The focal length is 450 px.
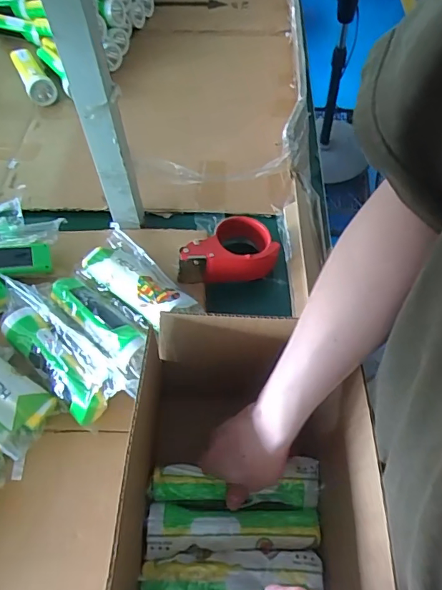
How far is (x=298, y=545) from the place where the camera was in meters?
0.43

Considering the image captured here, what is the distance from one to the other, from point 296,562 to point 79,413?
0.28m

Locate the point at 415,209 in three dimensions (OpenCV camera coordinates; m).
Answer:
(0.122, -0.053, 0.281)

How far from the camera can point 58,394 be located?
0.52m

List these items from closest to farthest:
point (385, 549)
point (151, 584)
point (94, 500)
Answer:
point (385, 549) < point (151, 584) < point (94, 500)

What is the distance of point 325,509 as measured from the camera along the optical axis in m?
0.43

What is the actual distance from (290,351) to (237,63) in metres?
0.82

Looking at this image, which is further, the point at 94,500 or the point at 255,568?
the point at 94,500

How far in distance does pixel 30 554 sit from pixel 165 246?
406 mm

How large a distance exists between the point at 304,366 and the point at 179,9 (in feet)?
3.48

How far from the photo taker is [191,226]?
712 mm

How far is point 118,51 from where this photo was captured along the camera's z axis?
940 mm

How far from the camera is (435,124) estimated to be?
24.6cm

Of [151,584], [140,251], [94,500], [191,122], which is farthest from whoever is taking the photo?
[191,122]

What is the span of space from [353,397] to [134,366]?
0.856 ft

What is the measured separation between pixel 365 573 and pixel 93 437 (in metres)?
0.32

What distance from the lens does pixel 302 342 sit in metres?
0.35

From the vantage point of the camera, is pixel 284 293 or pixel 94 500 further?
pixel 284 293

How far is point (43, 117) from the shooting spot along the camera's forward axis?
0.85 m

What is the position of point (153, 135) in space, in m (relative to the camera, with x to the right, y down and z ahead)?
(-0.132, -0.312, 0.880)

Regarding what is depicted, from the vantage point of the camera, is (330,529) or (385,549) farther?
(330,529)

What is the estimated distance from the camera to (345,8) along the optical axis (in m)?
1.18

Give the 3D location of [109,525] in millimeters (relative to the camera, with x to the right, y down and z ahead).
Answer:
(-119, 246, 485)
